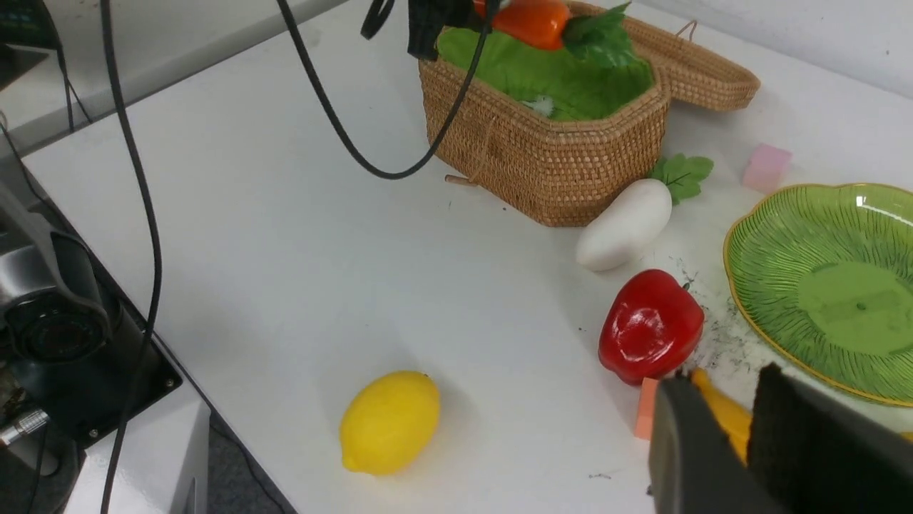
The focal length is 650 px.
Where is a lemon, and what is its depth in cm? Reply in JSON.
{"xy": [390, 421], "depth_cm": 48.4}
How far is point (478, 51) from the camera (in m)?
0.605
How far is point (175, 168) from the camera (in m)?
0.813
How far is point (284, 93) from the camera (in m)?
0.909
